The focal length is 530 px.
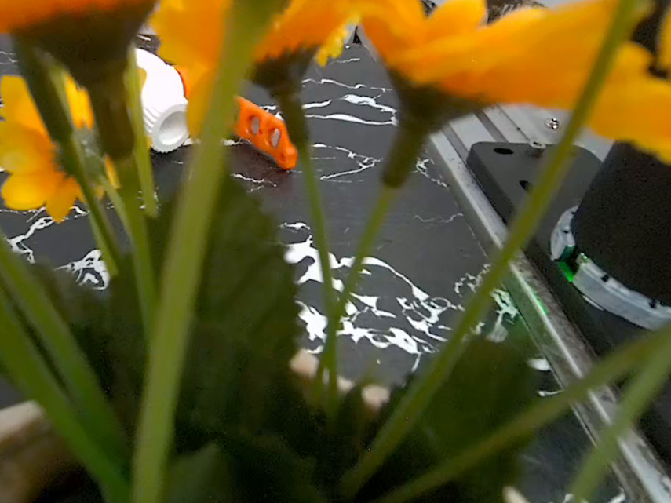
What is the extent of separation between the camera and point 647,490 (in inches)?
7.71

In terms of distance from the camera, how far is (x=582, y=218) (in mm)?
254

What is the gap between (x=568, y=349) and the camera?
234 millimetres

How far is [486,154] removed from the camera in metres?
0.315

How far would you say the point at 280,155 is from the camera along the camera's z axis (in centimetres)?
28.4
